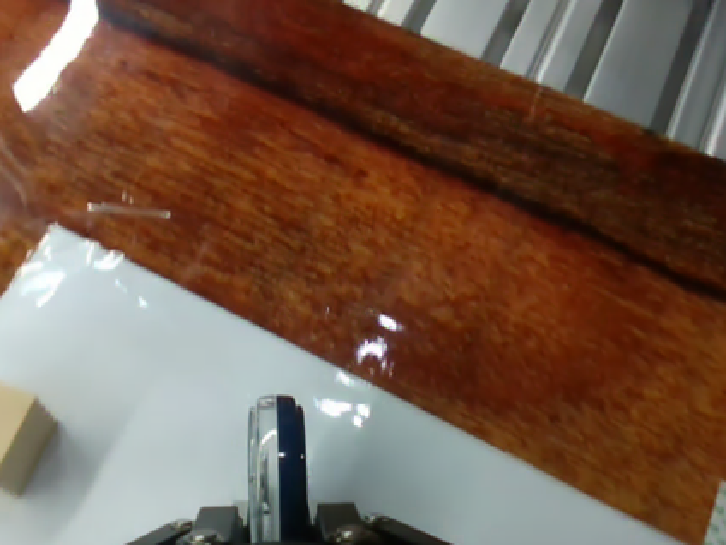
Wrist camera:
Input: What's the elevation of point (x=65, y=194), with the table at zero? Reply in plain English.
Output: It's 0mm up.
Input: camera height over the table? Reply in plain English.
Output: The camera is at 281mm.
